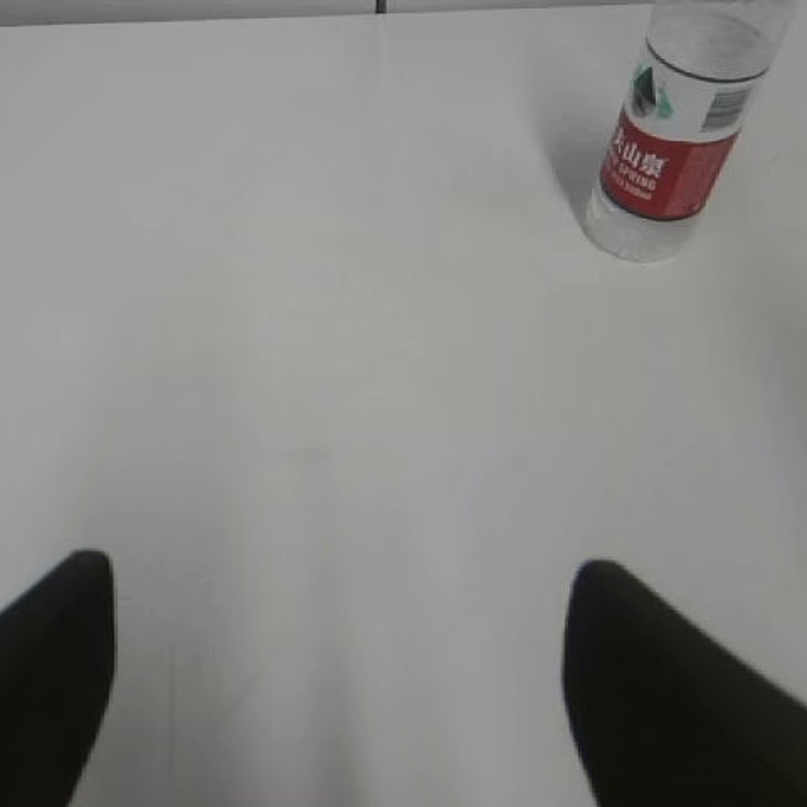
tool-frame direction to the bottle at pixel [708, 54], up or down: up
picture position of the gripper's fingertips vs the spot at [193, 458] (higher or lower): lower
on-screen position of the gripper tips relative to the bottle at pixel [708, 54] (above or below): below
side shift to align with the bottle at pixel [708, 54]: right: 162 mm
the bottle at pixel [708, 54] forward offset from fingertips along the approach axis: 300 mm
